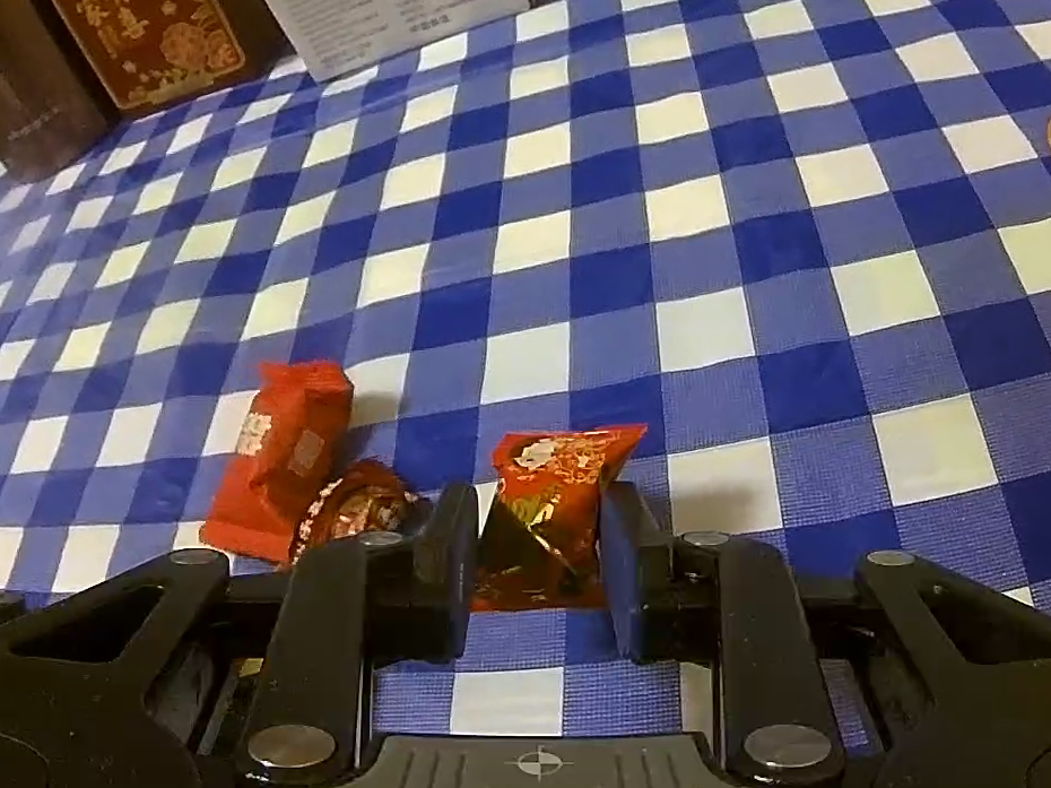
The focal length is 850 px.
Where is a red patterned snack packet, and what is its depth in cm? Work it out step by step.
Location: (298, 417)
Edges: (239, 441), (328, 474)
Apparent span = √((328 - 239)² + (474 - 441)²) = 95 px
True span ≈ 2.8 cm
Distance from the camera = focal length · true span / apparent span = 850 · 2.8 / 95 = 25.1 cm
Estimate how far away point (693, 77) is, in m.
0.334
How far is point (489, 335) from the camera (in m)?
0.270
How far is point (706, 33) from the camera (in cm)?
35.5
